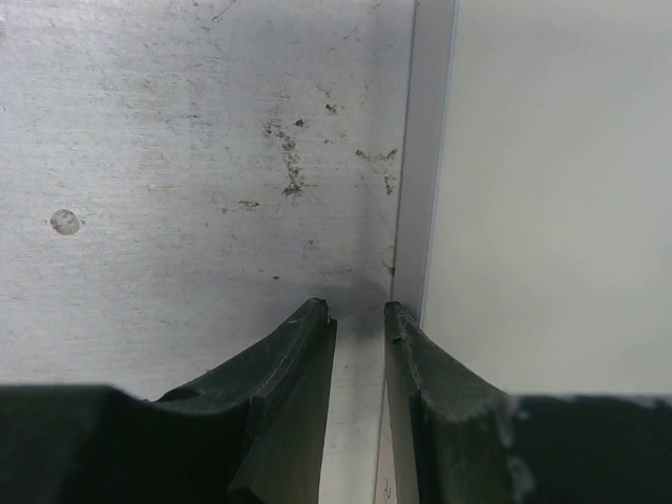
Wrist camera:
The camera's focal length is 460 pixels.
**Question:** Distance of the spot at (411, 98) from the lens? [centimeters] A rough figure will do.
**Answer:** 13 centimeters.

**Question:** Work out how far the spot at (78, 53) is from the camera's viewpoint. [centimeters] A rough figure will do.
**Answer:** 11 centimeters.

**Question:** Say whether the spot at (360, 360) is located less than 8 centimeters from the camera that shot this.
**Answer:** No.

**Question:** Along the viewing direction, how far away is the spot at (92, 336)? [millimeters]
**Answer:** 139 millimeters.

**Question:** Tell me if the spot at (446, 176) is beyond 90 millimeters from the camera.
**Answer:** Yes.

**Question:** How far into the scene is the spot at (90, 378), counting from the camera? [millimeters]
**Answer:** 144 millimeters.

